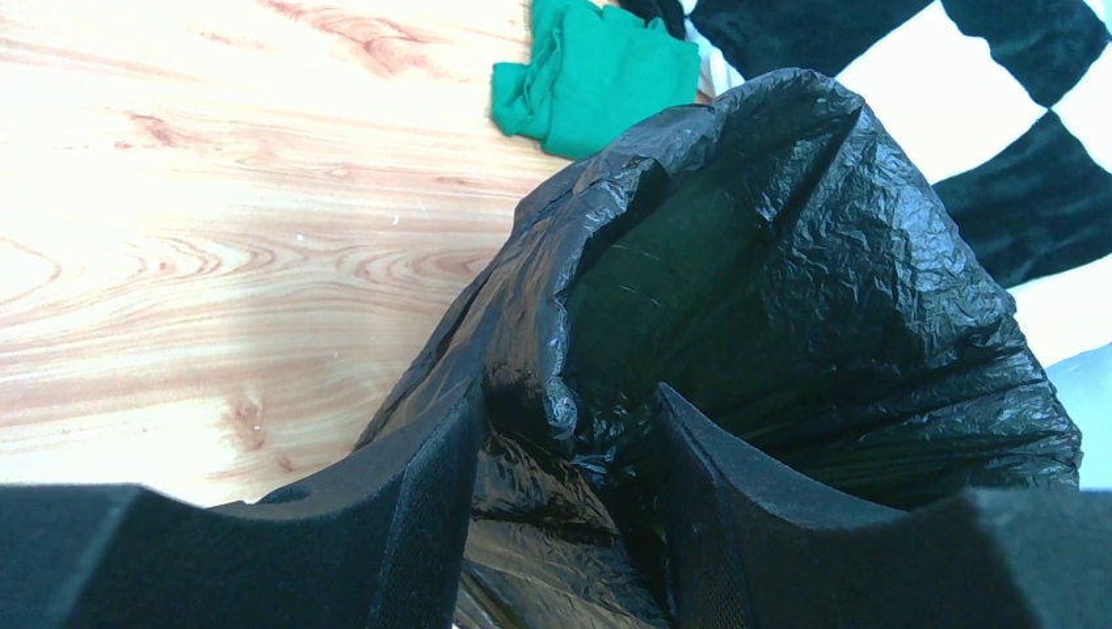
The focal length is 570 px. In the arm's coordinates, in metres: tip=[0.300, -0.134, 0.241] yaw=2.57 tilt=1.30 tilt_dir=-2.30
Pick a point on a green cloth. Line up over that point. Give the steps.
Green cloth: at (611, 71)
Spot straight below the gripper: (369, 475)
Offset right in the picture ≈ 0.144 m
Offset up in the picture ≈ 0.347 m
Picture right, in the arm's axes = (cos(yaw), sin(yaw)) = (cos(2.57), sin(2.57)) = (-0.841, 0.541)
Picture up, in the arm's axes = (-sin(yaw), cos(yaw)) = (-0.541, -0.841)
Move = offset right × picture right + offset up × picture up = 0.144 × (-0.841, 0.541) + 0.347 × (-0.541, -0.841) = (-0.309, -0.214) m
Goal = tip + move = (0.300, -0.134) + (-0.309, -0.214) = (-0.009, -0.348) m
Distance to move = √((-0.309)² + (-0.214)²) = 0.376 m
Lined up to begin with (within 0.02 m)? 0.376 ≥ 0.02, so no
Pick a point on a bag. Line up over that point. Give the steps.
Bag: at (734, 262)
Spot straight below the gripper: (369, 475)
Offset right in the picture ≈ 0.114 m
Offset up in the picture ≈ 0.087 m
Picture right, in the arm's axes = (cos(yaw), sin(yaw)) = (cos(2.57), sin(2.57)) = (-0.841, 0.541)
Picture up, in the arm's axes = (-sin(yaw), cos(yaw)) = (-0.541, -0.841)
Move = offset right × picture right + offset up × picture up = 0.114 × (-0.841, 0.541) + 0.087 × (-0.541, -0.841) = (-0.143, -0.011) m
Goal = tip + move = (0.300, -0.134) + (-0.143, -0.011) = (0.157, -0.145) m
Distance to move = √((-0.143)² + (-0.011)²) = 0.143 m
Lined up to begin with (within 0.02 m)? 0.143 ≥ 0.02, so no
